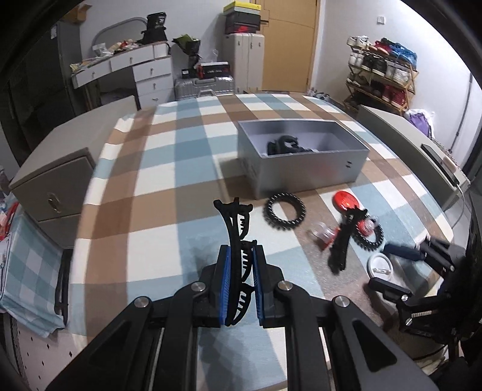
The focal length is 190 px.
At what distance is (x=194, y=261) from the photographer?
0.582 feet

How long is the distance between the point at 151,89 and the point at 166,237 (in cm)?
166.2

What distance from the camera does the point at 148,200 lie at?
8.97 inches

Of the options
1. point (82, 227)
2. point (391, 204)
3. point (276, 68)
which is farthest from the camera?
point (276, 68)

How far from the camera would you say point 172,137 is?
338mm

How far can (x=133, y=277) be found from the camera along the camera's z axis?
159 mm

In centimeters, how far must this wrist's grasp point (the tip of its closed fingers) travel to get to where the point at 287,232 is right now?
8.9

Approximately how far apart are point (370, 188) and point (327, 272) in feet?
0.614

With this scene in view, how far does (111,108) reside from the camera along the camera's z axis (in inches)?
15.91

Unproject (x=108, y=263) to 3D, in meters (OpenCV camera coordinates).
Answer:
(-0.152, 0.066, 0.165)

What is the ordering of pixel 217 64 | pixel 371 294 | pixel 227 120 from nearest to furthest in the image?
pixel 371 294
pixel 227 120
pixel 217 64

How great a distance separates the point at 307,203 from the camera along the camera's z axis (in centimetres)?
23.2

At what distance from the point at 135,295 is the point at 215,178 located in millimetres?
182

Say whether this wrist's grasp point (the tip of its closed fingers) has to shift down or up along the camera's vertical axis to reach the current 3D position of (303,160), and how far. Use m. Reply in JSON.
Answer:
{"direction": "up", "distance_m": 0.087}

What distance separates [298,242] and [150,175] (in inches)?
9.16

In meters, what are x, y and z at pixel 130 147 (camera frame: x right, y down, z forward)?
(-0.230, -0.121, 0.322)

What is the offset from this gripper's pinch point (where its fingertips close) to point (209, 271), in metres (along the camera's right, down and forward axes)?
(-0.016, -0.002, -0.043)

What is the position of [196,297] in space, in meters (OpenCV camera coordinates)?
(-0.018, 0.037, 0.067)

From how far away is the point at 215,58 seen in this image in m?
1.285

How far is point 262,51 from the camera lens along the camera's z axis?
122.4cm

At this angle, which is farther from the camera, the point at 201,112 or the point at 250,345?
the point at 201,112

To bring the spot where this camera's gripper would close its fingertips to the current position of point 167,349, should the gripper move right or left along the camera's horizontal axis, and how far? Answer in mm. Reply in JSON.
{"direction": "left", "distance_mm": 23}

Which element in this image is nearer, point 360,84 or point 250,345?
point 250,345

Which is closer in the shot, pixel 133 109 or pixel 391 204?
pixel 391 204

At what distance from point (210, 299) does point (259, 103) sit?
1.779ft

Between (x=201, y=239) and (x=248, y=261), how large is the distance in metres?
0.090

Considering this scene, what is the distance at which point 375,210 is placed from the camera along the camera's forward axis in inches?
8.96
